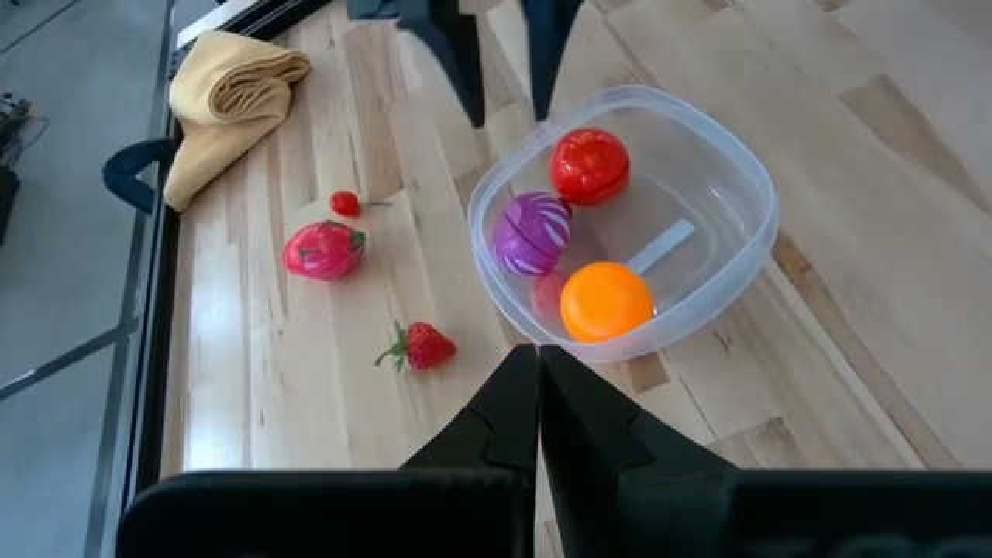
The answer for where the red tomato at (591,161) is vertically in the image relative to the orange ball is up.
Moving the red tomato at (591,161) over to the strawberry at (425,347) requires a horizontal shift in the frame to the left.
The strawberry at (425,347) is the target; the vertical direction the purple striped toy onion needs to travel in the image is down.
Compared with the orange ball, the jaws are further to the left in the image.
